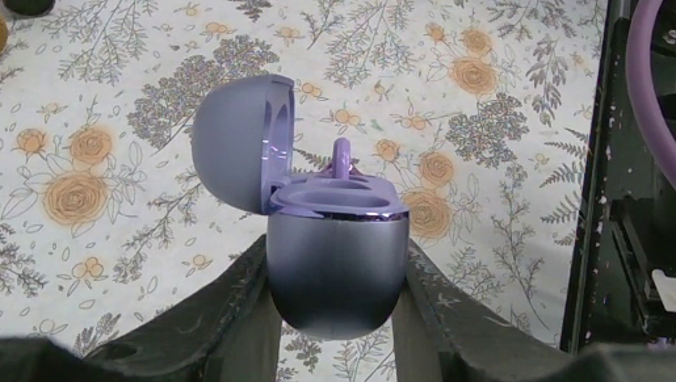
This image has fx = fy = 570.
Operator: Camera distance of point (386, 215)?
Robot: 0.099m
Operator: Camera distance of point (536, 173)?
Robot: 0.441m
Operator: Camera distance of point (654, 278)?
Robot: 0.269m
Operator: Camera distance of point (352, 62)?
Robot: 0.466m
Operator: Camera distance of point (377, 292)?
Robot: 0.103m
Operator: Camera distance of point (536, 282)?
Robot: 0.395m
